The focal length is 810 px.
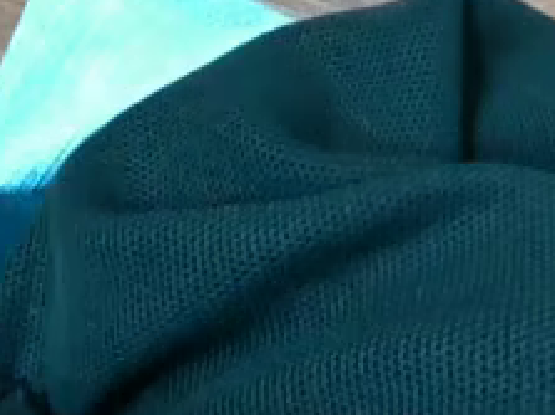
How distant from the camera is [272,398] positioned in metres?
0.087

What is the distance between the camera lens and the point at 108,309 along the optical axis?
0.096 m

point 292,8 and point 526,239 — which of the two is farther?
point 292,8

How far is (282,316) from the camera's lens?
0.308 feet

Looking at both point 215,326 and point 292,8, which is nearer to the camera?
point 215,326

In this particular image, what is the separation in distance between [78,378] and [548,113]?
7.1 cm

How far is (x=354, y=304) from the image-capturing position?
92 mm

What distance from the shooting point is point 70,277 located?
100mm

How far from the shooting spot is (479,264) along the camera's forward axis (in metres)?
0.090

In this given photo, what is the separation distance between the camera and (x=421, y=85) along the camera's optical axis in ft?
0.376

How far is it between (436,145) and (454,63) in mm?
15

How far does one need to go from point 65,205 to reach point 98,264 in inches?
0.48

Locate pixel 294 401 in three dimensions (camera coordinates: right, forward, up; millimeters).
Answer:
(2, 87, -20)

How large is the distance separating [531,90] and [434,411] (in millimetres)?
57

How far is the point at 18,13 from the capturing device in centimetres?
28.1

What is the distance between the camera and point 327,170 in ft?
0.343

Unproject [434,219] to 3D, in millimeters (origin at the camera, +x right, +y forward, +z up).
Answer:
(19, 95, -2)

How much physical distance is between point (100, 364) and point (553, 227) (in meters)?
0.053

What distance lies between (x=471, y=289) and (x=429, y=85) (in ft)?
0.122

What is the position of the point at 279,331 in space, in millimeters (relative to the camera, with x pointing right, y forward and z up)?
(1, 93, -14)
